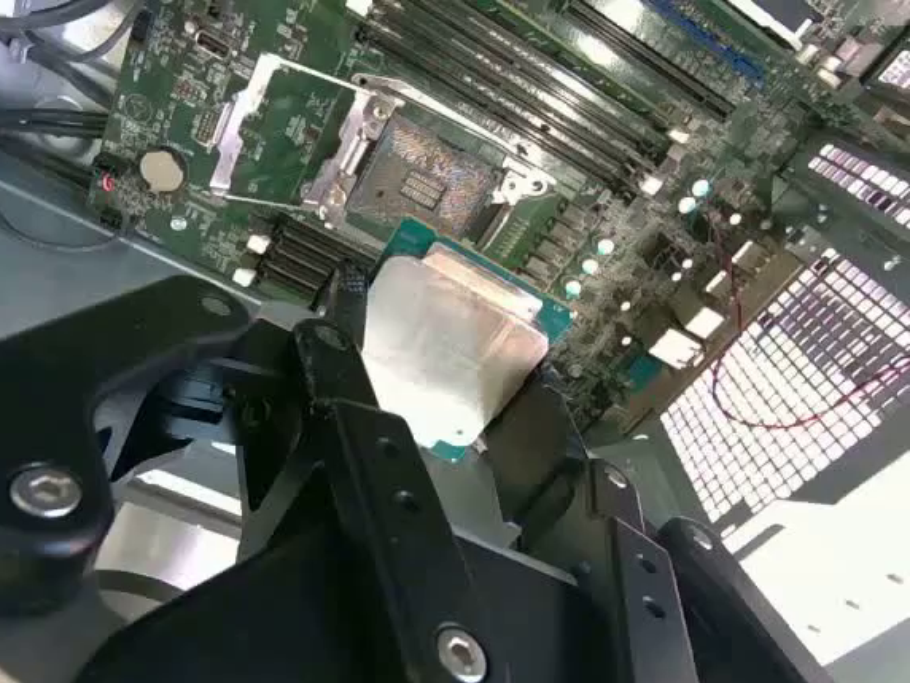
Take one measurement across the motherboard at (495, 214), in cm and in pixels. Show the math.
True size ≈ 34.1 cm
Edge pixels: (101, 214), (832, 214)
Size in pixels = 832 - 101 = 731 px
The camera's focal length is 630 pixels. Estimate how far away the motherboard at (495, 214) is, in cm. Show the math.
Distance = focal length · true size / size in pixels = 630 · 34.1 / 731 = 29.4 cm
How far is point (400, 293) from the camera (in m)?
0.137
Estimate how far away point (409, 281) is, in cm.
13.5
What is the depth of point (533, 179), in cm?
29.7
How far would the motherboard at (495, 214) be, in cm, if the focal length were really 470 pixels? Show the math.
Distance = focal length · true size / size in pixels = 470 · 34.1 / 731 = 21.9 cm
